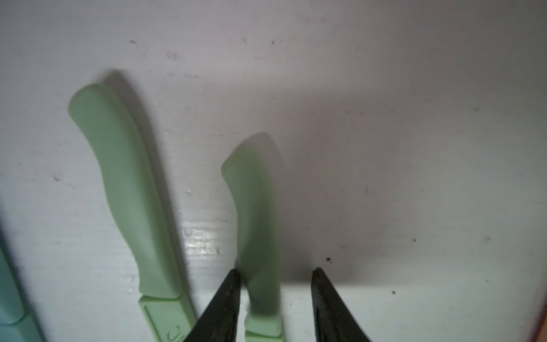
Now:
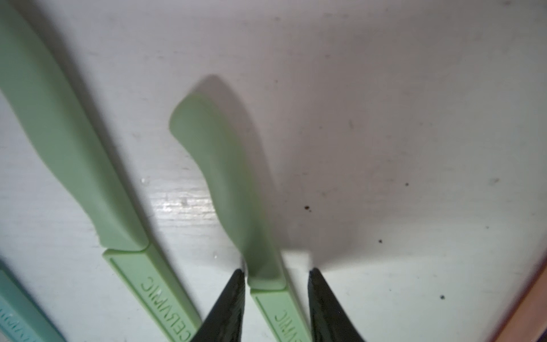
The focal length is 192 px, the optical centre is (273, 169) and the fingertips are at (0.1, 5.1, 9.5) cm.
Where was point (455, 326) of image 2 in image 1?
out of view
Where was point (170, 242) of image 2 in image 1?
[199, 290]
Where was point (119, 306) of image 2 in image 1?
out of view
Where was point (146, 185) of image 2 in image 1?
[189, 235]
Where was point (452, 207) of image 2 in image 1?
[453, 260]
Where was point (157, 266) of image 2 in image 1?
[187, 315]
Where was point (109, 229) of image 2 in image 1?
[151, 276]
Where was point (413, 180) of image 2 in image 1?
[418, 236]
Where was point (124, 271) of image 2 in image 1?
[155, 319]
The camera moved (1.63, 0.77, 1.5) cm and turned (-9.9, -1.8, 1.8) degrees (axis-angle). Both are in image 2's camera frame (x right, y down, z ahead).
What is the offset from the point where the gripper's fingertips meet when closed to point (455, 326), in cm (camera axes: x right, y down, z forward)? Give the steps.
In image 1: out of view, so can't triangulate
Estimated depth: about 11.9 cm
Right of the camera: about 11.3 cm
Down from the camera: about 9.1 cm
Offset = (right, down, depth) - fingertips = (11.3, 9.1, 11.9) - (0.1, 5.1, 9.5) = (11.2, 4.0, 2.4) cm
If I closed now, would that point be between the fingertips? no
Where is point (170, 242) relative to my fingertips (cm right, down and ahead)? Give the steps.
In image 1: (199, 290)
Lens distortion: small
With the camera's turn undone = (199, 290) rotated by (9.9, 1.8, -1.8) degrees = (215, 249)
Parallax in x = 215 - 170 = 45 px
Pixels from centre = 215 - 273 = -58 px
Depth = (focal length * move right - pixels from centre * move ahead) / parallax = (192 * 1.63 - (-58) * 1.5) / 45 = (312.96 - (-87)) / 45 = 399.96 / 45 = 8.9 cm
Right of the camera: about -4.8 cm
Down from the camera: about 3.2 cm
Offset = (right, down, depth) - fingertips = (-4.8, 3.2, 8.9) - (0.1, 5.1, 9.5) = (-4.9, -1.9, -0.6) cm
If I closed now, would that point be between the fingertips? no
